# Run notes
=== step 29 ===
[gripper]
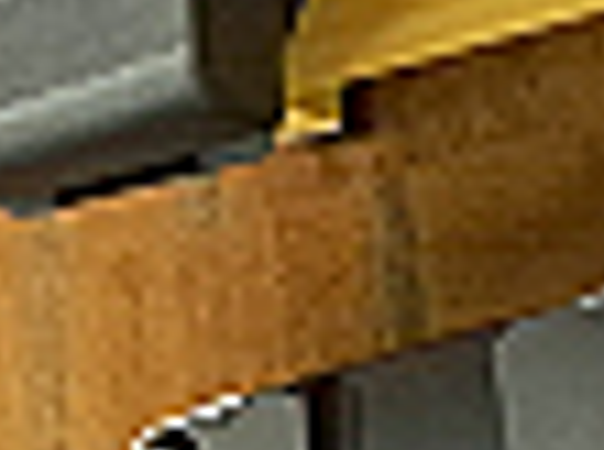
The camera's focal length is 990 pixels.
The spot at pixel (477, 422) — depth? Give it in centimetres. 76.4
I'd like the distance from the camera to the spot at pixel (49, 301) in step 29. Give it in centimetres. 149.6
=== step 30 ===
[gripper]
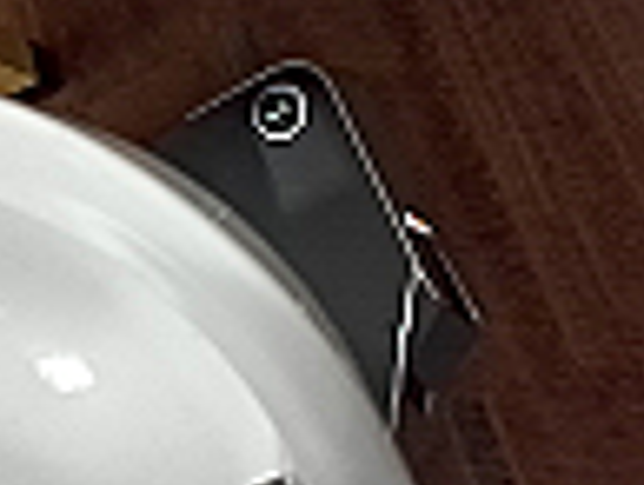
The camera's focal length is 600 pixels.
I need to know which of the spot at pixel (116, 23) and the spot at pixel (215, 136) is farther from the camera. spot at pixel (116, 23)
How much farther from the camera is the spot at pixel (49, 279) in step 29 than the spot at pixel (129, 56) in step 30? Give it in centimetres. 54.1
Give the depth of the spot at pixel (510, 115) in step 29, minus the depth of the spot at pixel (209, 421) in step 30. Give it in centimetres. 87.8
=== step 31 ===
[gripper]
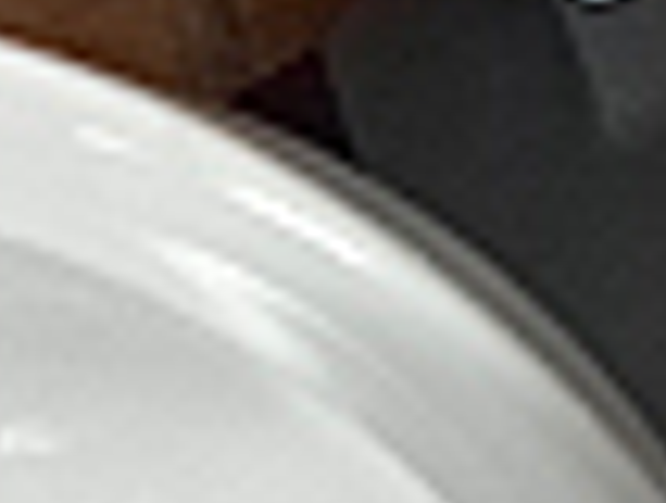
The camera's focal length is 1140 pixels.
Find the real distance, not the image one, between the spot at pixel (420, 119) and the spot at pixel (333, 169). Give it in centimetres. 45.6
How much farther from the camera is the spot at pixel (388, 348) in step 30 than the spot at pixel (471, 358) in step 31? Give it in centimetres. 39.7
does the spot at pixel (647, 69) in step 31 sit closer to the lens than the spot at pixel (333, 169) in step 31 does no
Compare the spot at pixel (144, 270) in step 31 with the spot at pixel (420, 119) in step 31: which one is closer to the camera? spot at pixel (144, 270) in step 31
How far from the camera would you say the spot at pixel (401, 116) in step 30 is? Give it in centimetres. 83.2
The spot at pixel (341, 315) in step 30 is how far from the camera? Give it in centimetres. 53.6
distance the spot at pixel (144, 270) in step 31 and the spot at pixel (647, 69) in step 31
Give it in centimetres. 42.7
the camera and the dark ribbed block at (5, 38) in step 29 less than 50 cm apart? yes
